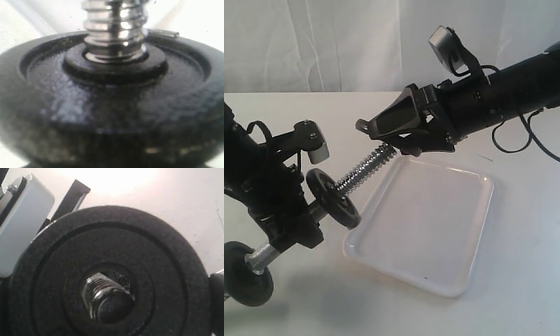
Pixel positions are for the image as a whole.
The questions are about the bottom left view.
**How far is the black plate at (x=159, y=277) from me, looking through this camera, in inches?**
4.0 inches.

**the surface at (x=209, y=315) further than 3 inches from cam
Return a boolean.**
True

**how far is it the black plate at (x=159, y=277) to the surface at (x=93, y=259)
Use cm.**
2.7 centimetres.

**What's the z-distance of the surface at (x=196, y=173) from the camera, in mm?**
335 millimetres.

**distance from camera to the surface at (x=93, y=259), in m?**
0.101 metres.

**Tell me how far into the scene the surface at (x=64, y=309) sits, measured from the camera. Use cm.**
9.6 centimetres.

